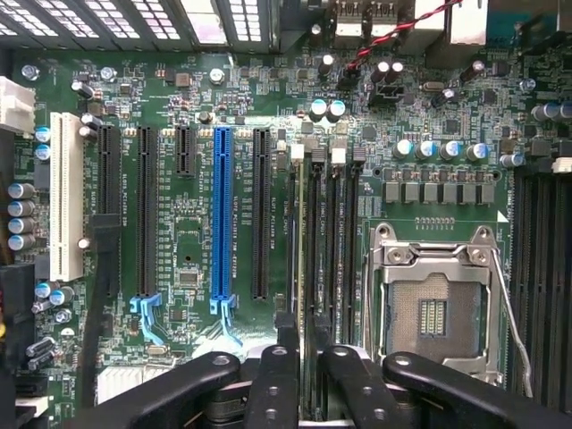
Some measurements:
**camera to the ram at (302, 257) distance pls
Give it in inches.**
In camera coordinates, the ram at (302, 257) has a depth of 7.5 inches.

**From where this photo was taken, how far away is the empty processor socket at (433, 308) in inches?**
The range from the camera to the empty processor socket at (433, 308) is 7.6 inches.

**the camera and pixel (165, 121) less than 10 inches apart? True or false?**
True.

